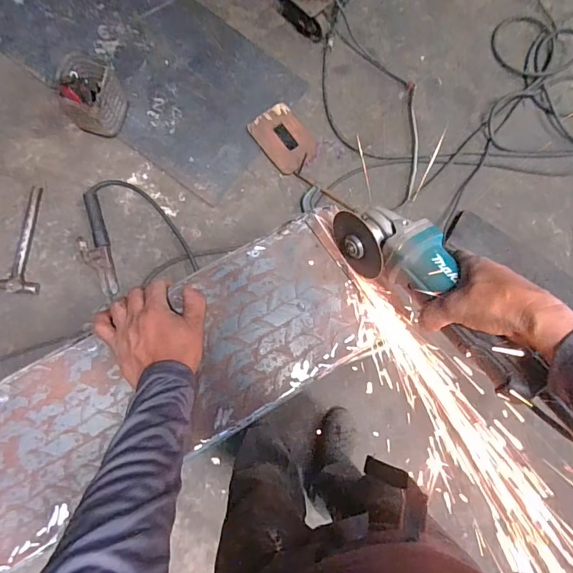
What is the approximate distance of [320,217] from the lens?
57.1 centimetres

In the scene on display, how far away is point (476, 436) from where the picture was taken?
1.747ft

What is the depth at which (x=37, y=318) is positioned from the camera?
1.26 metres

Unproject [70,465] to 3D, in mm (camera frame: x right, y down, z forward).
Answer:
(-254, 211, 499)

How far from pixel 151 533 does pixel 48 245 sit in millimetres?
1189

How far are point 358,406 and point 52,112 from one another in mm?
1338

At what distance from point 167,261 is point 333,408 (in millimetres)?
687

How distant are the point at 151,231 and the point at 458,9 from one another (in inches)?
54.63

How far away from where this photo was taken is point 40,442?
49.6cm

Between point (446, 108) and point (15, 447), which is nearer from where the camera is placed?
point (15, 447)

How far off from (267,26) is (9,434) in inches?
57.24

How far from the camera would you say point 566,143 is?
4.980 feet

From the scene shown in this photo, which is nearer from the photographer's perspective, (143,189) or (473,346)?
(473,346)

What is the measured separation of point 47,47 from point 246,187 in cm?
79.3

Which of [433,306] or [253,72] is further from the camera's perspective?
[253,72]

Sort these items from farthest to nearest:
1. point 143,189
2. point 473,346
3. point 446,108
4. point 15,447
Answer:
1. point 446,108
2. point 143,189
3. point 15,447
4. point 473,346

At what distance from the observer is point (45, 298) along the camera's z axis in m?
1.27

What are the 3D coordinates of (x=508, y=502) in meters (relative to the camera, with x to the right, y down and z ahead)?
(0.269, 0.261, 0.513)

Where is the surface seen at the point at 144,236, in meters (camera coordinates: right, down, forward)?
(-0.434, -0.153, 1.302)

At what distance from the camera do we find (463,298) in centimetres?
42.5

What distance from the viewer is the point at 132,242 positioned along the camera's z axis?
130.6 centimetres

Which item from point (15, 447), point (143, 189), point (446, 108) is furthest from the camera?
point (446, 108)

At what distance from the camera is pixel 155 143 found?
1370 mm
